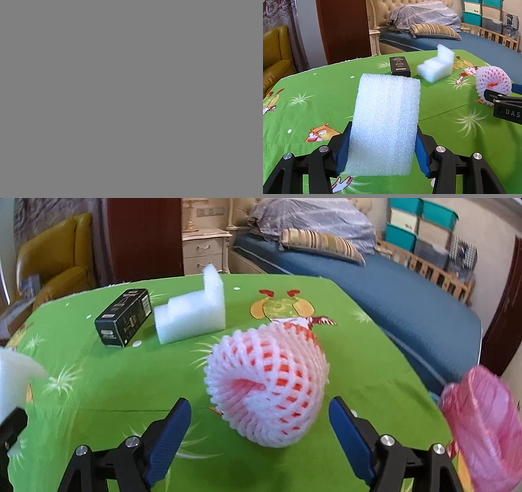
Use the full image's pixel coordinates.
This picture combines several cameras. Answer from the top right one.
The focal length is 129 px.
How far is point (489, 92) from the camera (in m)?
0.151
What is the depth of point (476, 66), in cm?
33.8
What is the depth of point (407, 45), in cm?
133.5
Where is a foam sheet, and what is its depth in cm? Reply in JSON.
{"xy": [385, 124], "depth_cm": 9.6}
